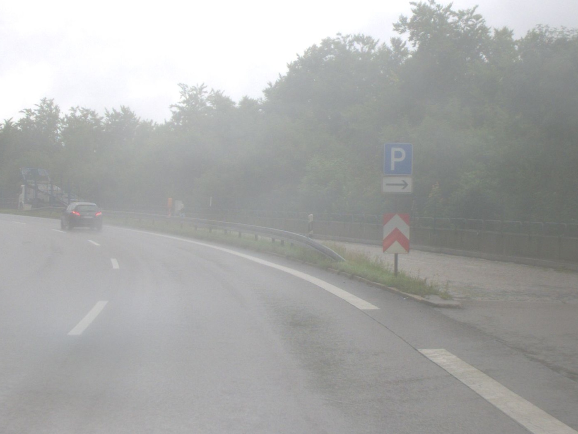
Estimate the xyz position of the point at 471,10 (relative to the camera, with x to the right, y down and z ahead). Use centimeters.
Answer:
(338, -379, 2629)

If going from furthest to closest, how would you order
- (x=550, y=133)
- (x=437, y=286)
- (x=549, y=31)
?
(x=550, y=133) → (x=549, y=31) → (x=437, y=286)

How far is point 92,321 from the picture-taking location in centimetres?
1863

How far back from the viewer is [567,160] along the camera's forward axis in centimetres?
5988

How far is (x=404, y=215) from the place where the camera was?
1054 inches

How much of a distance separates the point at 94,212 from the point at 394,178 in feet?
157

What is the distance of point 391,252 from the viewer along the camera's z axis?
26.8 meters

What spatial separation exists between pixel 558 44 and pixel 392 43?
31071 millimetres

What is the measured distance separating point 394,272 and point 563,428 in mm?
17200

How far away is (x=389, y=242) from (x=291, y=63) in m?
3.83

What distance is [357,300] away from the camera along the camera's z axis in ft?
87.6

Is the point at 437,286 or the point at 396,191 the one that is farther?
the point at 396,191

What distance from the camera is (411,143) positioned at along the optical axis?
87.9ft

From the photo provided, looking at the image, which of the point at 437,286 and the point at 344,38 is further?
the point at 344,38

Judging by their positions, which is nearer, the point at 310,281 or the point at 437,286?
the point at 437,286

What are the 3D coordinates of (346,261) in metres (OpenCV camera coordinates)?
(1.35, 1.04, 33.23)

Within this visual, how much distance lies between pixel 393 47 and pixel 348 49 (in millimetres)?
843

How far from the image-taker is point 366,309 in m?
26.8

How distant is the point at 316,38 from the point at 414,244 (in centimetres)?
426

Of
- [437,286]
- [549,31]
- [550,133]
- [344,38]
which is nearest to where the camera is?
[437,286]

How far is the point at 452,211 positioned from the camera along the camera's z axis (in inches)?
1049

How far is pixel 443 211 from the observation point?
26.7 meters

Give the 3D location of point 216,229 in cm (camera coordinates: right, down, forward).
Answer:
(-137, 24, 2675)
